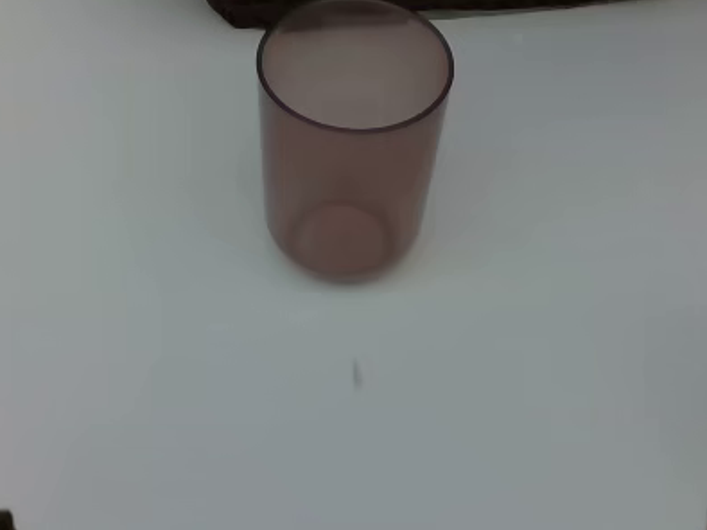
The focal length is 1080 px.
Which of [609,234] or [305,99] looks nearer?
[305,99]

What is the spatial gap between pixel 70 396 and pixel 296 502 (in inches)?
3.64

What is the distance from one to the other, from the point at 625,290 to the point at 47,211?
238mm

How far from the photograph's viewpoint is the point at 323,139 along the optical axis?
355 millimetres

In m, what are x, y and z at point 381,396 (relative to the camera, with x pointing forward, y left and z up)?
(0.403, -0.010, -0.049)

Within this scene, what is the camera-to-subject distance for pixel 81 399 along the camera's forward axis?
39.5cm

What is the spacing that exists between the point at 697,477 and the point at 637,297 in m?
0.08

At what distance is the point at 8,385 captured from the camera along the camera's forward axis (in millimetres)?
396

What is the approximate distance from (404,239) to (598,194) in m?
0.10

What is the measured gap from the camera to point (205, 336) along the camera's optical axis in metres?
0.41

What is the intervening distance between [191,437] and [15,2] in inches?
9.99

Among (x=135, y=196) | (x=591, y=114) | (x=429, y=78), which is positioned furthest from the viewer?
(x=591, y=114)

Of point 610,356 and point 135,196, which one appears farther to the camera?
point 135,196

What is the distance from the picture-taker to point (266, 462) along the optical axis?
1.257 ft

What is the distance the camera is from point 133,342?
0.41 metres

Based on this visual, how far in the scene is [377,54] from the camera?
1.295 ft

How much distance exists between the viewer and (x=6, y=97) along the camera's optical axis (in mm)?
485

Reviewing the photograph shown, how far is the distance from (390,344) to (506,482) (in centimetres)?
6.9

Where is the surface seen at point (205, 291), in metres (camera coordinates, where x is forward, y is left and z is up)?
(0.428, 0.058, -0.011)

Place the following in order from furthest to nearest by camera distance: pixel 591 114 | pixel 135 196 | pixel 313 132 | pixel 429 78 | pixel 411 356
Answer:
1. pixel 591 114
2. pixel 135 196
3. pixel 411 356
4. pixel 429 78
5. pixel 313 132

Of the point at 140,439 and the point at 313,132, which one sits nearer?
the point at 313,132

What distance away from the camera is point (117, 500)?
0.37 meters

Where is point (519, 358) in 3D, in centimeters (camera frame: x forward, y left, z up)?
(41.8, -6.4, -3.6)
